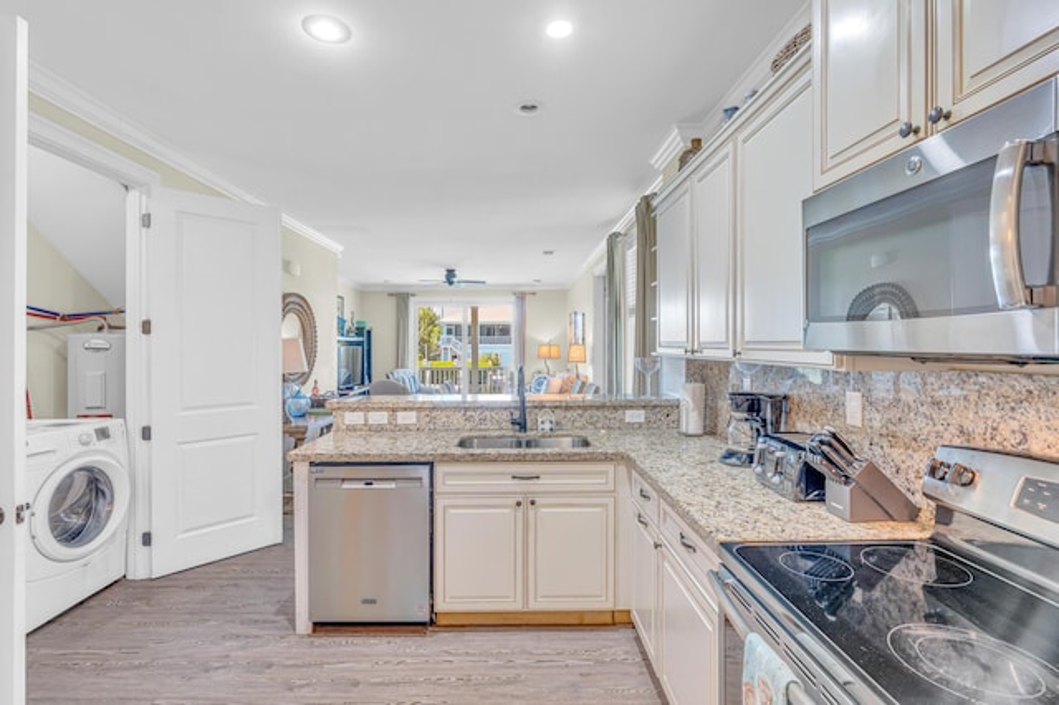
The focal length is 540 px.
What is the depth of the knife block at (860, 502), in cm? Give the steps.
Endpoints: (827, 510), (891, 518)
Physical size ~ 17.9 cm
Size in the image = sqrt((891 - 827)**2 + (518 - 510)**2) = 64 px
Distance from the camera = focal length * physical size / size in the image = 540 * 17.9 / 64 = 151.0 cm
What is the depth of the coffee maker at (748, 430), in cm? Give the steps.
Endpoints: (749, 391), (749, 466)
Physical size ~ 31.1 cm
Size in the image = 466 - 391 = 75 px
Distance from the camera = focal length * physical size / size in the image = 540 * 31.1 / 75 = 223.9 cm
